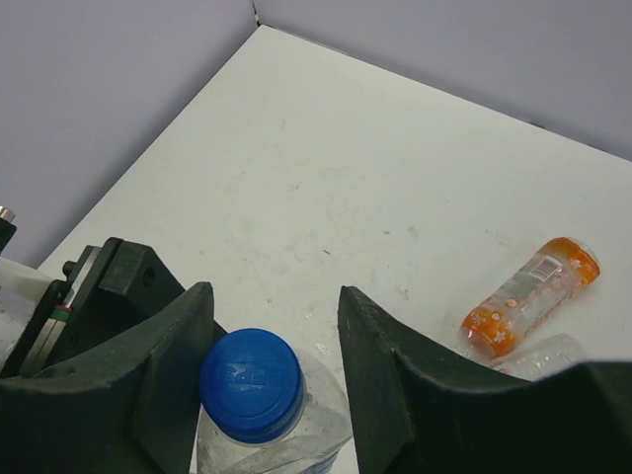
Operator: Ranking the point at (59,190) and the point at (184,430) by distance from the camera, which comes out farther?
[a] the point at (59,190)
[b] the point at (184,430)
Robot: a
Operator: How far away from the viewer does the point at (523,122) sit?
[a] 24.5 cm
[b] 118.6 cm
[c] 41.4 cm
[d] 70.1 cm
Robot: d
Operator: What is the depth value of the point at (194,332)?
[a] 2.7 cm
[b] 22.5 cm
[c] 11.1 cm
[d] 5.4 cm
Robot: c
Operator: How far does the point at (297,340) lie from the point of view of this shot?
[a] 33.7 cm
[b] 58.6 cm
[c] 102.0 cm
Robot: b
